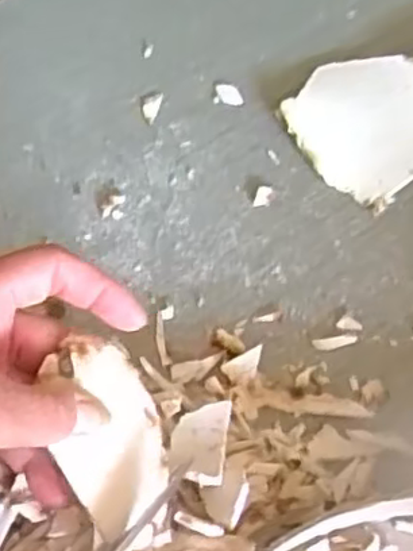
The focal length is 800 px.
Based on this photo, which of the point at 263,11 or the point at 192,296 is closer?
the point at 192,296

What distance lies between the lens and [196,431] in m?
0.351

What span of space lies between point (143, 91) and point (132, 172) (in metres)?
0.060

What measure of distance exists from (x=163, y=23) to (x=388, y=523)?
325 millimetres

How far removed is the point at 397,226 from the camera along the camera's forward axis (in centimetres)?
45.7

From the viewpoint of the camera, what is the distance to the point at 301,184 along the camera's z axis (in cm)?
46.5

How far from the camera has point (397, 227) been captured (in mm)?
456

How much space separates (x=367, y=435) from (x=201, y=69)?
244 mm

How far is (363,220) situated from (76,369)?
22.2 cm

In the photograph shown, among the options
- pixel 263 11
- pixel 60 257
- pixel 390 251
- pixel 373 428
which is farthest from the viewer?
pixel 263 11

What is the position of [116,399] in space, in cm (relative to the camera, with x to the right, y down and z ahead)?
(-3.4, 4.7, 29.8)

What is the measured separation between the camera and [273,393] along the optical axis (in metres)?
0.395

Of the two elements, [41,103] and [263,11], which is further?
[263,11]

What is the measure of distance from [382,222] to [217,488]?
0.194 meters

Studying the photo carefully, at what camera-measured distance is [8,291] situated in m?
0.280

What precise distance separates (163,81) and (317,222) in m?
0.129

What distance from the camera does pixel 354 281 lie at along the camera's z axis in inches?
17.21

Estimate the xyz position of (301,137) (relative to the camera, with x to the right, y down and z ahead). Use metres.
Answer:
(0.054, -0.079, 0.472)

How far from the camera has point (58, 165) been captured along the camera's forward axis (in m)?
0.459

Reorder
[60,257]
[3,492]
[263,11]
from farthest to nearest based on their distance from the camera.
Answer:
[263,11] → [3,492] → [60,257]

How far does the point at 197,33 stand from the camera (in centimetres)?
51.1

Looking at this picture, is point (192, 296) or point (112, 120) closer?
point (192, 296)

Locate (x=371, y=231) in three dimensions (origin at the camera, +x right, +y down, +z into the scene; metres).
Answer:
(0.090, -0.024, 0.454)
